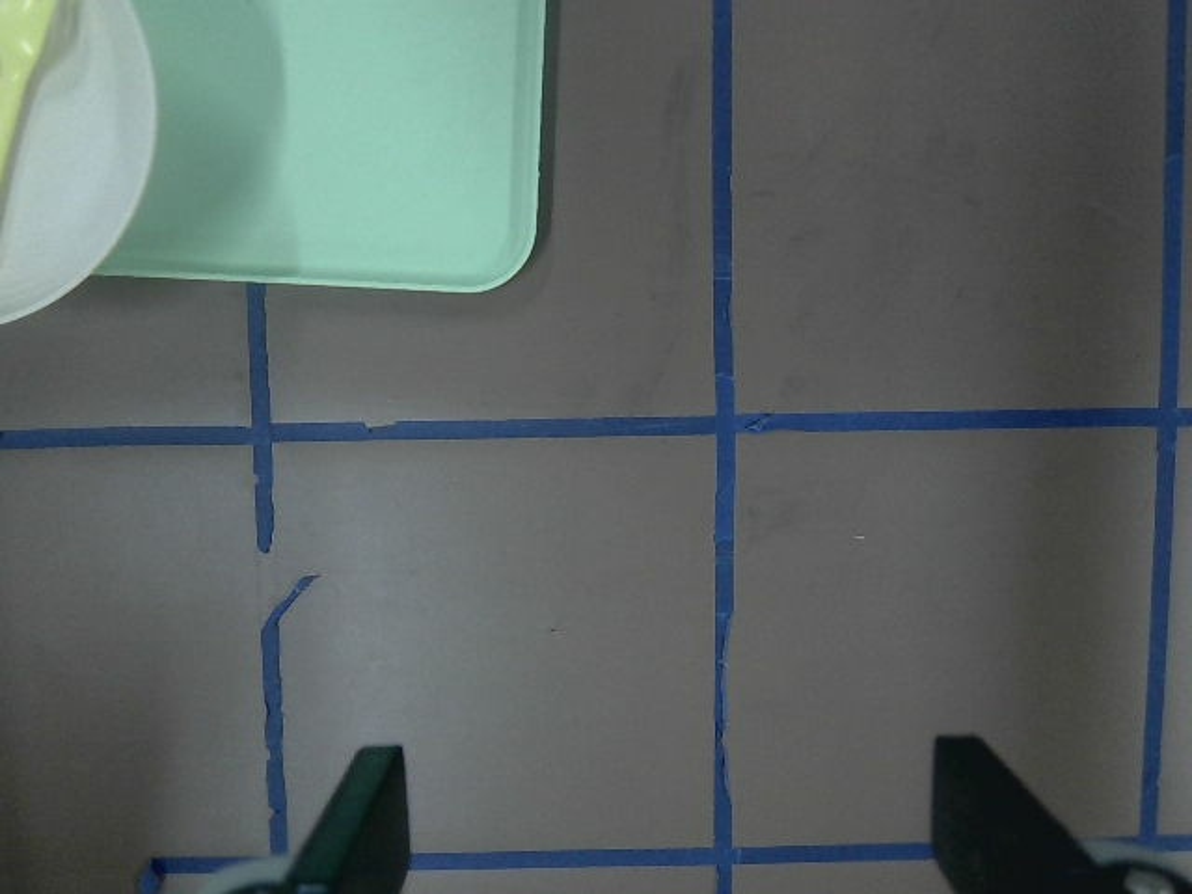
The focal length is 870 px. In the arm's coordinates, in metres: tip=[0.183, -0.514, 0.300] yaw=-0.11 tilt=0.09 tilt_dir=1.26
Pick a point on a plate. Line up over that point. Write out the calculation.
Plate: pixel (84, 140)
Where the gripper would land: (618, 550)
Offset right in the picture ≈ -0.266 m
Offset up in the picture ≈ 0.218 m
Picture right, in the arm's axes = (cos(yaw), sin(yaw)) = (cos(-0.11), sin(-0.11)) = (0.994, -0.110)
Picture up, in the arm's axes = (-sin(yaw), cos(yaw)) = (0.110, 0.994)
Move = offset right × picture right + offset up × picture up = -0.266 × (0.994, -0.110) + 0.218 × (0.110, 0.994) = (-0.240, 0.246) m
Goal = tip + move = (0.183, -0.514) + (-0.240, 0.246) = (-0.057, -0.268) m
Length of the move = √((-0.240)² + 0.246²) = 0.344 m
Lined up before the move (within 0.02 m)? 0.344 ≥ 0.02, so no
